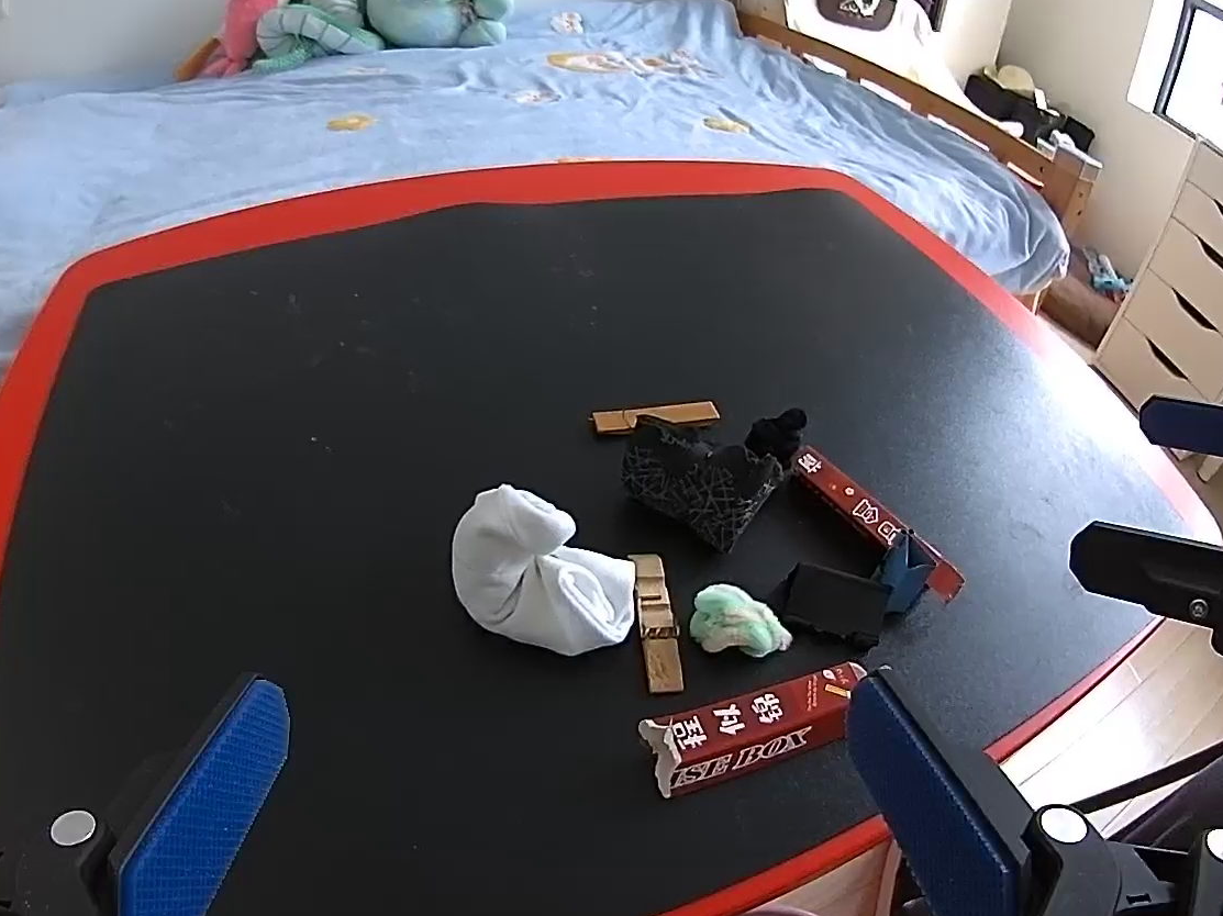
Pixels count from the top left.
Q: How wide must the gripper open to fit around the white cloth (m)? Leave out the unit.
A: 0.045
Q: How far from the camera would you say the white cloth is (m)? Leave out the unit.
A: 0.220
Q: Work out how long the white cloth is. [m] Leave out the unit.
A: 0.069
